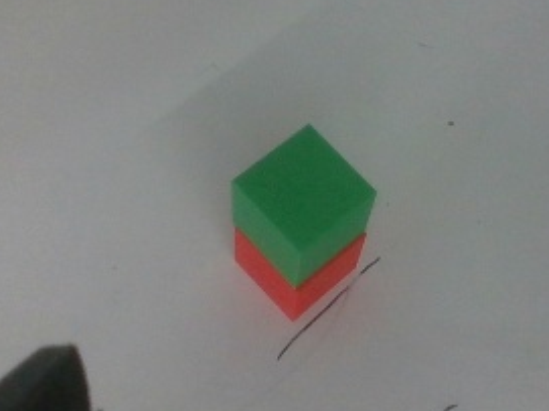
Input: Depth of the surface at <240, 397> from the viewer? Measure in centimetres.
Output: 50.3cm
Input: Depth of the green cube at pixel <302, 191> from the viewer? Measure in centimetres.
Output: 41.8cm
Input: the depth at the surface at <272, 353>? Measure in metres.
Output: 0.514m
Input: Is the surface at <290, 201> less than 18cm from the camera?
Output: no
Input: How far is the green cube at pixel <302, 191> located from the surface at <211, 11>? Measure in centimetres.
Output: 25.4cm
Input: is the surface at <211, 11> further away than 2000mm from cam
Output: no
